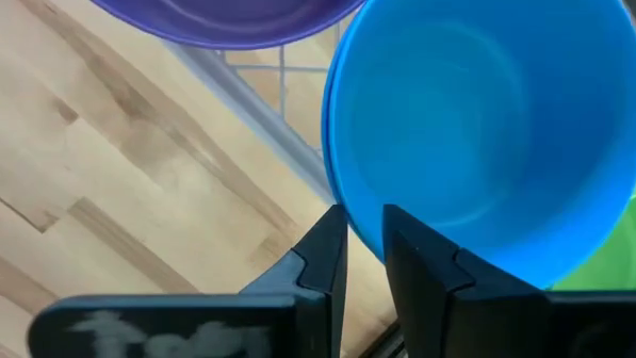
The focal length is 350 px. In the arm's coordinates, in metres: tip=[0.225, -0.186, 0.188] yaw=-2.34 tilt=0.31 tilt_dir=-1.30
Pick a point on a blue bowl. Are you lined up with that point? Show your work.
Blue bowl: pixel (486, 109)
Spot straight below the gripper: (371, 221)
Gap right in the picture ≈ 0.059 m
Gap up in the picture ≈ 0.039 m
Picture right, in the arm's axes = (cos(yaw), sin(yaw)) = (cos(-2.34), sin(-2.34)) = (-0.696, -0.718)
Picture up, in the arm's axes = (-sin(yaw), cos(yaw)) = (0.718, -0.696)
Move = gap right × picture right + gap up × picture up = 0.059 × (-0.696, -0.718) + 0.039 × (0.718, -0.696) = (-0.013, -0.070) m
Goal = tip + move = (0.225, -0.186) + (-0.013, -0.070) = (0.212, -0.256) m
Length of the move = √((-0.013)² + (-0.070)²) = 0.071 m
Lined up (within 0.02 m)? 0.071 ≥ 0.02, so no
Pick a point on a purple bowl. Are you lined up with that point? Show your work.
Purple bowl: pixel (232, 12)
Spot straight below the gripper: (371, 221)
Gap right in the picture ≈ -0.048 m
Gap up in the picture ≈ 0.077 m
Picture right, in the arm's axes = (cos(yaw), sin(yaw)) = (cos(-2.34), sin(-2.34)) = (-0.696, -0.718)
Picture up, in the arm's axes = (-sin(yaw), cos(yaw)) = (0.718, -0.696)
Move = gap right × picture right + gap up × picture up = -0.048 × (-0.696, -0.718) + 0.077 × (0.718, -0.696) = (0.089, -0.019) m
Goal = tip + move = (0.225, -0.186) + (0.089, -0.019) = (0.314, -0.205) m
Length of the move = √(0.089² + (-0.019)²) = 0.091 m
Lined up (within 0.02 m)? 0.091 ≥ 0.02, so no
